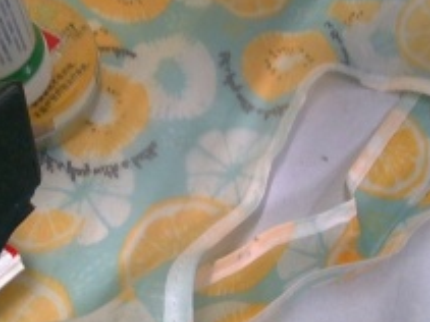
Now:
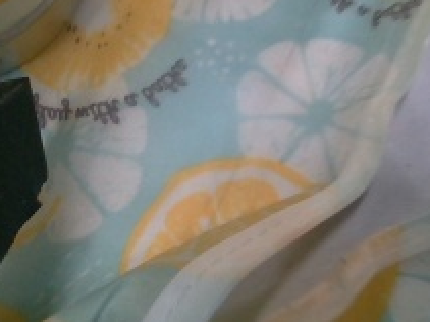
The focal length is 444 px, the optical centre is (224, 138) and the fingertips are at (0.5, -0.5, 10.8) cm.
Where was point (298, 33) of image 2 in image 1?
[221, 125]
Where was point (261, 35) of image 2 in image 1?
[200, 127]
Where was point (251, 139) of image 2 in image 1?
[194, 186]
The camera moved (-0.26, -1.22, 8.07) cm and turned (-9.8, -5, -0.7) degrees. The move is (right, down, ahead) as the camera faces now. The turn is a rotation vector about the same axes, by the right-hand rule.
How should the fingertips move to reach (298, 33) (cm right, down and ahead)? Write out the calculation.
Same point in image 1: (221, 125)
Lens distortion: small
Corrected for the turn = (221, 125) rotated by (9.8, 5, 0.7) degrees = (261, 48)
Disparity in x = 261 − 298 = -37 px
Pixels from centre = 261 − 224 = 37 px
Depth = (focal length × move right − pixels from centre × move ahead) / disparity = (444 × (-0.26) − 37 × 8.07) / (-37) = (-115.44 − 298.59) / (-37) = -414.03 / (-37) = 11.2 cm
Right of the camera = (x − centre x) × depth / focal length = (298 − 224) × 11.2 / 444 = 1.9 cm
Down from the camera = (y − centre y) × depth / focal length = (33 − 138) × 11.2 / 444 = -2.6 cm
Offset = (right, down, depth) − fingertips = (1.9, -2.6, 11.2) − (0.5, -0.5, 10.8) = (1.4, -2.1, 0.4) cm
Between the fingers? no
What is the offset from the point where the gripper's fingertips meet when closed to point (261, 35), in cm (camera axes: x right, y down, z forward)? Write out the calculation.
Same point in image 1: (200, 127)
Lens distortion: small
Corrected for the turn = (200, 127) rotated by (9.8, 5, 0.7) degrees = (239, 50)
Disparity in x = 239 − 261 = -22 px
Pixels from centre = 239 − 224 = 15 px
Depth = (focal length × move right − pixels from centre × move ahead) / disparity = (444 × (-0.26) − 15 × 8.07) / (-22) = (-115.44 − 121.05) / (-22) = -236.49 / (-22) = 10.7 cm
Right of the camera = (x − centre x) × depth / focal length = (261 − 224) × 10.7 / 444 = 0.9 cm
Down from the camera = (y − centre y) × depth / focal length = (35 − 138) × 10.7 / 444 = -2.5 cm
Offset = (right, down, depth) − fingertips = (0.9, -2.5, 10.7) − (0.5, -0.5, 10.8) = (0.4, -2.0, -0.1) cm
Between the fingers? no
